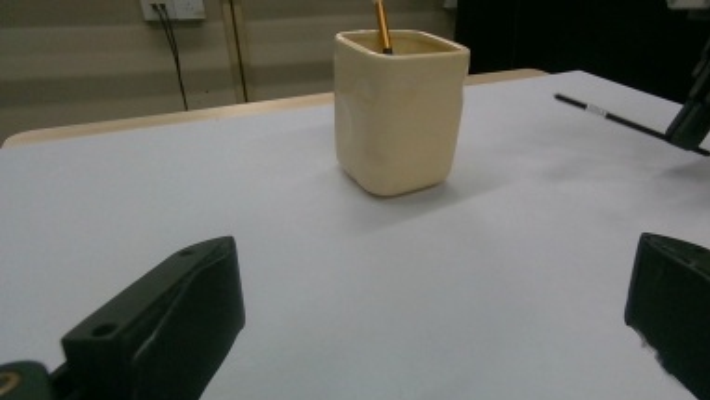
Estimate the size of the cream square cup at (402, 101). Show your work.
Physical span ≈ 13.6 cm
Opposite edges: (402, 30), (402, 192)
Span in pixels = 192 − 30 = 162 px
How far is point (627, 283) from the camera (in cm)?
25.9
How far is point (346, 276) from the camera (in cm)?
24.7
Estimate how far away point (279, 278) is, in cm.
24.2
